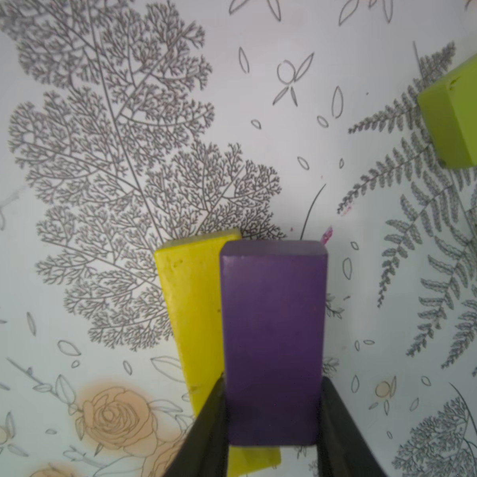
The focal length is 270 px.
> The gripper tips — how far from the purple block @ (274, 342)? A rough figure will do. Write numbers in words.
Three centimetres.
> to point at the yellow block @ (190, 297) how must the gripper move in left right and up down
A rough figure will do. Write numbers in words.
Left three centimetres, up three centimetres.
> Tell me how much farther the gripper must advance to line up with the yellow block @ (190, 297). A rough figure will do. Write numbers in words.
One centimetre.
